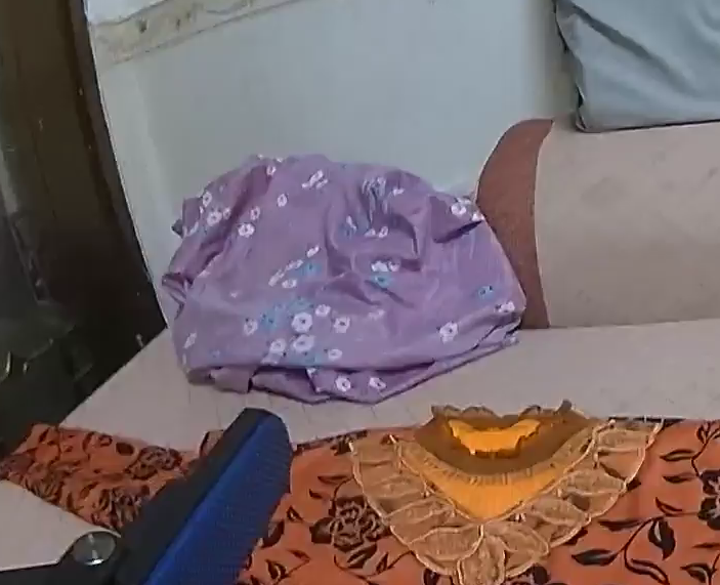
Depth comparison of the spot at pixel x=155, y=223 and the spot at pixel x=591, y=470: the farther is the spot at pixel x=155, y=223.
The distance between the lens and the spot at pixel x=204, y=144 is 1320 mm.
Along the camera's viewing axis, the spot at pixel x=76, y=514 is 599 mm out.
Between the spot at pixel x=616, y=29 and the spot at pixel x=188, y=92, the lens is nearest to the spot at pixel x=616, y=29.
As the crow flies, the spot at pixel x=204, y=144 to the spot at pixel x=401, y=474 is 973 mm.
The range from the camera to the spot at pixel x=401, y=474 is 558 mm.
